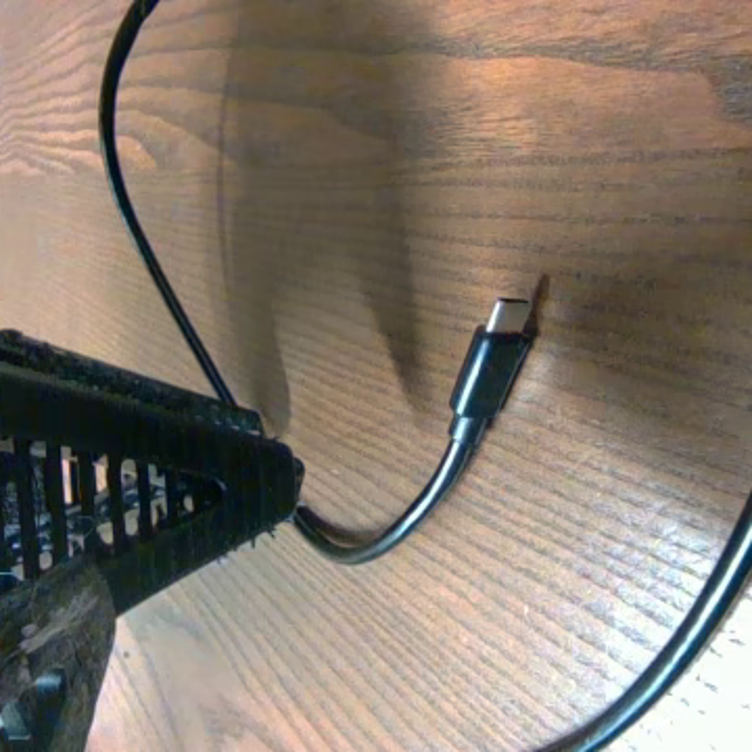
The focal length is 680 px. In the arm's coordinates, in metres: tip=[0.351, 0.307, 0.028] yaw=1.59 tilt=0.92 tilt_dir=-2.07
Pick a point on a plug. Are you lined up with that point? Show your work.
Plug: pixel (498, 358)
Going straight down, the gripper lands at: (602, 565)
Error right in the image ≈ -0.019 m
Error up in the image ≈ 0.037 m
Image right, in the arm's axes = (cos(yaw), sin(yaw)) = (cos(1.59), sin(1.59)) = (-0.019, 1.000)
Image up, in the arm's axes = (-sin(yaw), cos(yaw)) = (-1.000, -0.019)
Move = error right × image right + error up × image up = -0.019 × (-0.019, 1.000) + 0.037 × (-1.000, -0.019) = (-0.037, -0.020) m
New position = tip + move = (0.351, 0.307) + (-0.037, -0.020) = (0.314, 0.287) m
Length of the move = √((-0.037)² + (-0.020)²) = 0.042 m
Lined up (within 0.02 m)? 0.042 ≥ 0.02, so no
